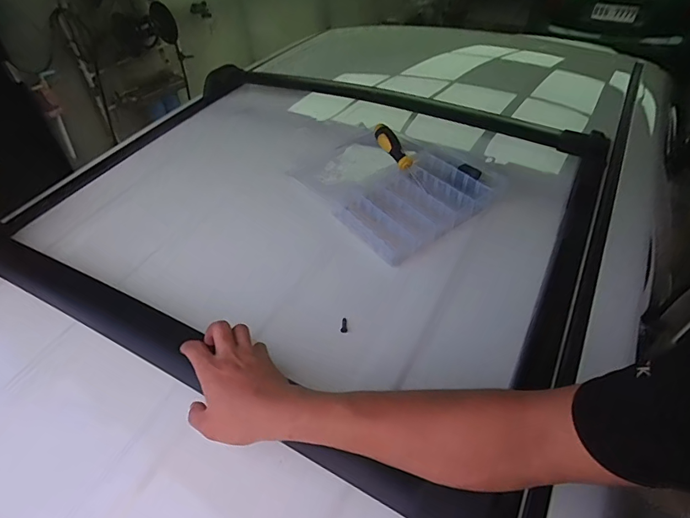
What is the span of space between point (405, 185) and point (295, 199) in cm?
22.2

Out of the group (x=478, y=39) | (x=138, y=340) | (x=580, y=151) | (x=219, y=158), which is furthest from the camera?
(x=478, y=39)

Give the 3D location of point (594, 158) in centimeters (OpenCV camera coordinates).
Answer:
(48.2, -19.4, 82.4)

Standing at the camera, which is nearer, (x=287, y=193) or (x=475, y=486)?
(x=475, y=486)

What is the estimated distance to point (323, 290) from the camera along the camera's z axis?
886 mm

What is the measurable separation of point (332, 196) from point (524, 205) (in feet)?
1.182

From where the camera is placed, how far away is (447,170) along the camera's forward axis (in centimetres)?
78.2

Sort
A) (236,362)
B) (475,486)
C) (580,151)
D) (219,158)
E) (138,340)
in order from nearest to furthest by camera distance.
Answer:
1. (475,486)
2. (236,362)
3. (138,340)
4. (580,151)
5. (219,158)

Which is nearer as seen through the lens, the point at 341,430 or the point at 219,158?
the point at 341,430

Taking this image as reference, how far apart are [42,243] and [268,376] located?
26.57 inches

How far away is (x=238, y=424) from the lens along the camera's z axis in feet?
1.415

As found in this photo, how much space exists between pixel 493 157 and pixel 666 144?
1.383 meters

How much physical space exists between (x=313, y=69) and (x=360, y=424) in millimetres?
1772

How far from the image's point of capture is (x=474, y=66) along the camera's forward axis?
1939 mm

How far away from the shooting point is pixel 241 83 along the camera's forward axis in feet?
3.716

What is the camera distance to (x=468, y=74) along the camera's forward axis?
2.052 m

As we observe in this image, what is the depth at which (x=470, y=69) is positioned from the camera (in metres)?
1.979

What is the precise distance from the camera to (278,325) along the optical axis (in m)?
0.897

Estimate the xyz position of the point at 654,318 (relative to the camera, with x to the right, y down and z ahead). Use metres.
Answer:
(0.895, 0.171, 1.235)

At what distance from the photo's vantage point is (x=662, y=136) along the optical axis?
177.5cm

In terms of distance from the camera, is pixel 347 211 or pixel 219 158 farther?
pixel 219 158

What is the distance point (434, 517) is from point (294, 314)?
53.7 centimetres

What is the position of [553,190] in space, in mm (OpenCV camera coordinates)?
(395, -129, 812)
